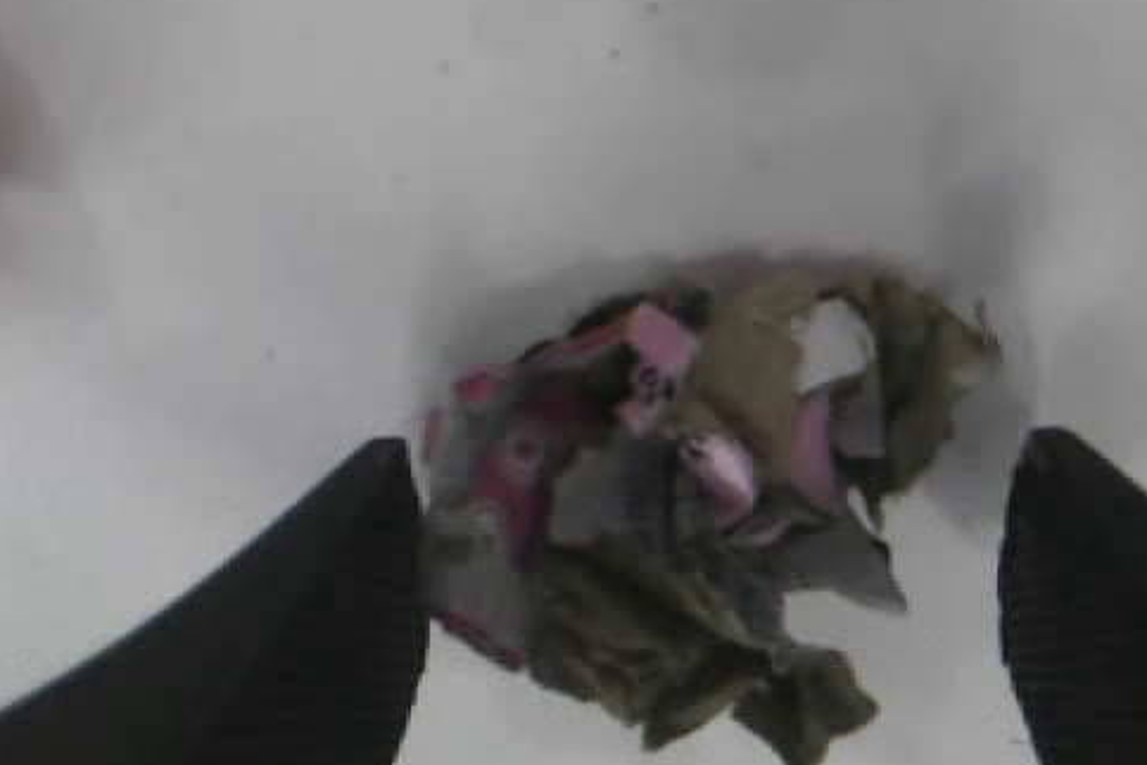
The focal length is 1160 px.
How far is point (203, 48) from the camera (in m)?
0.105
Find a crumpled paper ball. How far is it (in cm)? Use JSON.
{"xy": [692, 507], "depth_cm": 10.6}
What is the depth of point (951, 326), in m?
0.107
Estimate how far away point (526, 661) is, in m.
0.103
